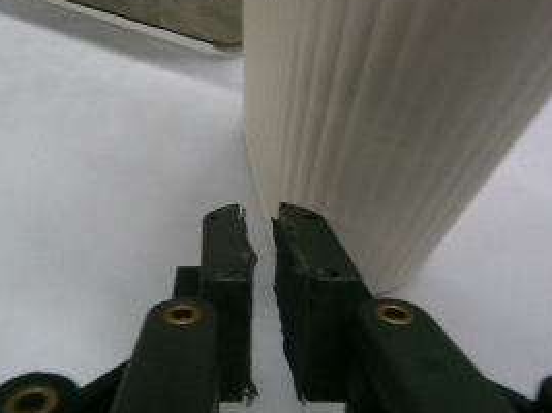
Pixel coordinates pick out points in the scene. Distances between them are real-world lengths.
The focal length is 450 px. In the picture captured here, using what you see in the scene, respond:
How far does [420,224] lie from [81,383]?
0.338 feet

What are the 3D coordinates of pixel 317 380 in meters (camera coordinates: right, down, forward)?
(0.007, 0.029, 0.076)

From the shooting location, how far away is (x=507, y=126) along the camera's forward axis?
0.09 m

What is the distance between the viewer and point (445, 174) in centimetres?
8.9

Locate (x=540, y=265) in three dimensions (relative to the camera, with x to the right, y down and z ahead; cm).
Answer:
(8.6, 1.9, 15.8)

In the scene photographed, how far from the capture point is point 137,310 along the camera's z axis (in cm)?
13.9

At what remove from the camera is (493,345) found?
0.14 metres

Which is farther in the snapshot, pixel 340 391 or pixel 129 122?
pixel 129 122

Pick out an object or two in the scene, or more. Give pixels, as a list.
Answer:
- ribbed cream wall (404, 102)

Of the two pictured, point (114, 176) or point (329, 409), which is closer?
point (329, 409)

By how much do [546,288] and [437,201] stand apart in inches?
3.40

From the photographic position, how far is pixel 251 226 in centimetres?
15.9

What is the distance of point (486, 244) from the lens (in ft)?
0.53

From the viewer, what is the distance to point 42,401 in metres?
0.06

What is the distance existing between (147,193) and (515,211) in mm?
132

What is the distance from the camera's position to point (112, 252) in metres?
0.15

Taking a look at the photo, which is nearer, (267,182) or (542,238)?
(267,182)

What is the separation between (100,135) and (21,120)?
3.7 cm
